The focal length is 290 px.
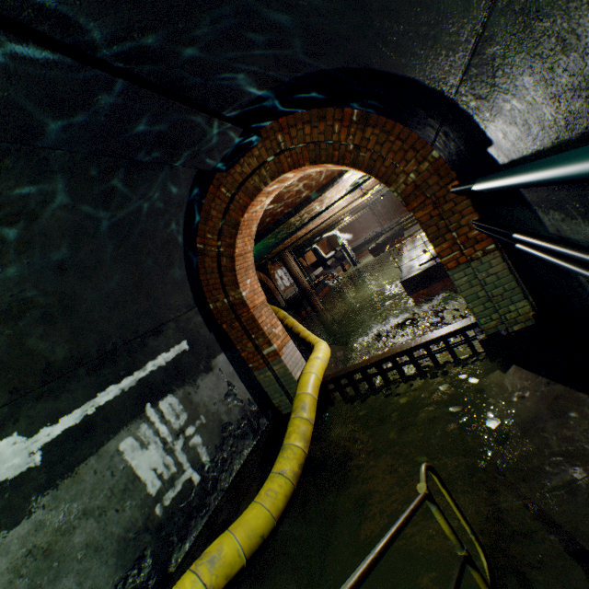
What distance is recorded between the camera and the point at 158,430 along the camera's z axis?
3891 millimetres

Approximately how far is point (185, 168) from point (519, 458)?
5081 millimetres

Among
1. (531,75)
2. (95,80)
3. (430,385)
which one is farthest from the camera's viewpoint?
(430,385)

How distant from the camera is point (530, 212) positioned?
206 centimetres

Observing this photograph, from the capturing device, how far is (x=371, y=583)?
9.03 ft

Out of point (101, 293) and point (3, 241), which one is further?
point (101, 293)

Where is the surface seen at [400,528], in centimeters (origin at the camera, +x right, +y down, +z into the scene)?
(52, 114, 143)

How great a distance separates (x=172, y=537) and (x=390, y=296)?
31.4 meters

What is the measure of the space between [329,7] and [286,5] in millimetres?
288

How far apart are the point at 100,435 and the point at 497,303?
5.16m

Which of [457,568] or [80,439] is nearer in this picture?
[457,568]

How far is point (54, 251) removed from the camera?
3092mm

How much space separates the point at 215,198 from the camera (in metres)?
4.90

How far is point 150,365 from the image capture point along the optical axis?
4.17 metres

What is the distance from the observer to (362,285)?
43.5m

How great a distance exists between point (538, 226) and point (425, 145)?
2.10 metres

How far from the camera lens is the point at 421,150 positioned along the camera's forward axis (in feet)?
12.1

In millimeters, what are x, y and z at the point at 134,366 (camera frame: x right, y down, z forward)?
(-2155, 975, 3975)

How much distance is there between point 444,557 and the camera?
8.54ft

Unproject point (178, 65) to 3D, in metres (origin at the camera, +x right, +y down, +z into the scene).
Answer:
(-0.97, -1.90, 2.44)

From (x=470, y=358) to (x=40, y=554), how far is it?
18.0 ft

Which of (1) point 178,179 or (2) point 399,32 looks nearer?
(2) point 399,32

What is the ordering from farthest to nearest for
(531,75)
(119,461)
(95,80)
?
(119,461)
(95,80)
(531,75)
